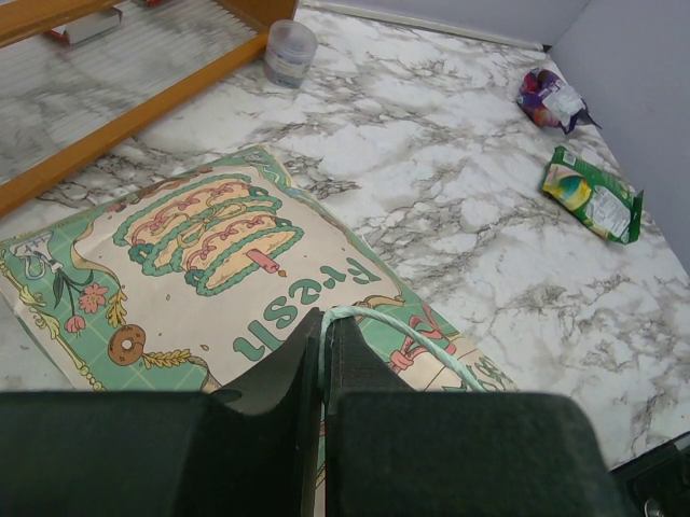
Where in the image do you see the green packet, and how far from the camera (in centimeters)?
(x=591, y=194), 62.9cm
Determine whether the purple packet or the surface at (x=69, y=111) is closer to the camera.
the surface at (x=69, y=111)
How far does the desk at (x=452, y=215) lie from the point of view of this shot? (in centimeters)
around 53.8cm
